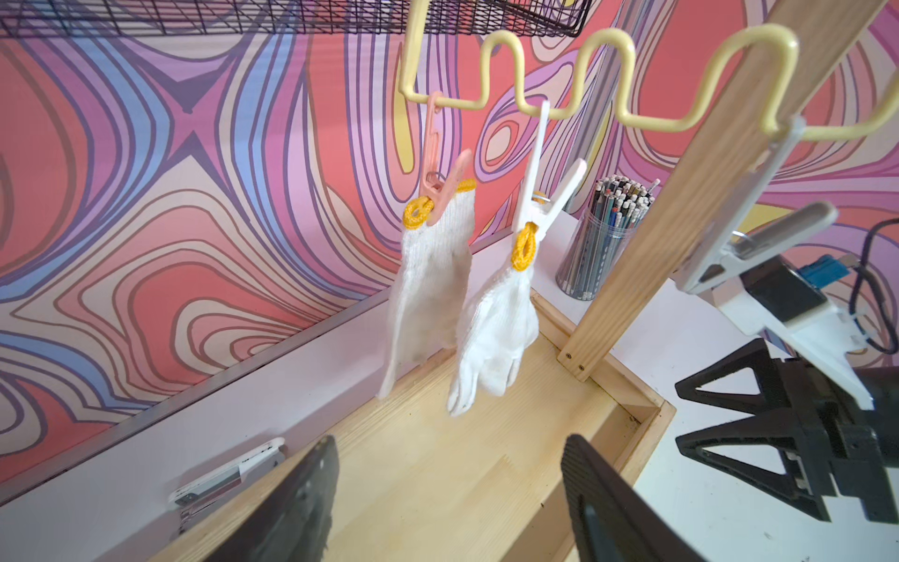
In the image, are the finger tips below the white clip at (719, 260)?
Yes

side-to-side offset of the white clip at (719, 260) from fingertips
7.0 inches to the right

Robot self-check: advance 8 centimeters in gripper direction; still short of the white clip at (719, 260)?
Yes

